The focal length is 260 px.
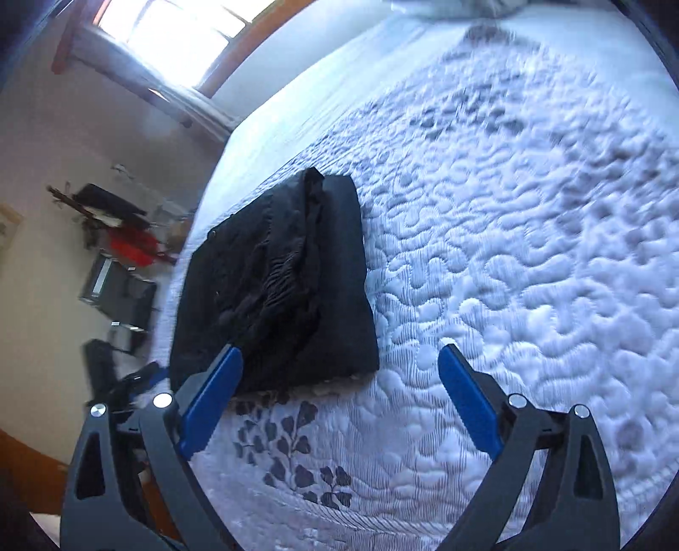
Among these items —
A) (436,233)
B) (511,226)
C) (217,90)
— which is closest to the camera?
(511,226)

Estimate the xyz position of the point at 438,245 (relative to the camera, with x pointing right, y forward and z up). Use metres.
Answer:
(0.082, 0.208, 0.029)

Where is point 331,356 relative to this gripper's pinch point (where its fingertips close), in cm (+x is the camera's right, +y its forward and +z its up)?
(-0.9, 8.0, -2.7)

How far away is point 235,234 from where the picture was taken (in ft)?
0.962

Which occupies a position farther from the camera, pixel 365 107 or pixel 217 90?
pixel 217 90

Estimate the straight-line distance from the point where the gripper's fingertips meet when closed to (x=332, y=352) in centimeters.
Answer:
8.3

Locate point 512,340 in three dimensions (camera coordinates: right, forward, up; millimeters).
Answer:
(113, 141, -40)

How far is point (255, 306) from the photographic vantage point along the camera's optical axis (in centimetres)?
22.1

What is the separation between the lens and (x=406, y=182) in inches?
10.50

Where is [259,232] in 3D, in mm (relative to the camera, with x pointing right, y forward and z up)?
(-84, 257, 49)

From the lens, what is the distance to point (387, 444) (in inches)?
6.74

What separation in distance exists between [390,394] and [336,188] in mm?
215

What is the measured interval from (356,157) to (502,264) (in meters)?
0.280

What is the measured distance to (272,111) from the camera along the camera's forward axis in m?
0.954

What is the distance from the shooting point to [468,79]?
0.264 m

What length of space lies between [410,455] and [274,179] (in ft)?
1.853

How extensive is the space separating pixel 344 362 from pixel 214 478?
1.046 ft

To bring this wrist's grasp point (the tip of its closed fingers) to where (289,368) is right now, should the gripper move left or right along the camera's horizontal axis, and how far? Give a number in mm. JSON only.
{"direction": "left", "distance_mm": 49}

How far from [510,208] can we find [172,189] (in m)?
3.157

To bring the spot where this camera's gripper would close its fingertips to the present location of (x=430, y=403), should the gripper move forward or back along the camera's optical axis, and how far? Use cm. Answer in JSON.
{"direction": "forward", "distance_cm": 3.5}

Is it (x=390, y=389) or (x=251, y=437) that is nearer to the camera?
(x=390, y=389)

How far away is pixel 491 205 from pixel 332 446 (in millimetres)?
249

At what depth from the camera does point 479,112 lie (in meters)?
0.232

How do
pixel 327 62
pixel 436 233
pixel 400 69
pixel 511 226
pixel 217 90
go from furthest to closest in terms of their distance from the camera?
1. pixel 217 90
2. pixel 327 62
3. pixel 400 69
4. pixel 436 233
5. pixel 511 226

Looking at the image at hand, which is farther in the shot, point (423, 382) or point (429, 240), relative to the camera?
point (429, 240)

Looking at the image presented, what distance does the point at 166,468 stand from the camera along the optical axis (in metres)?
0.042

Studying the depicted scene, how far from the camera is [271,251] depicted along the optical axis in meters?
0.224
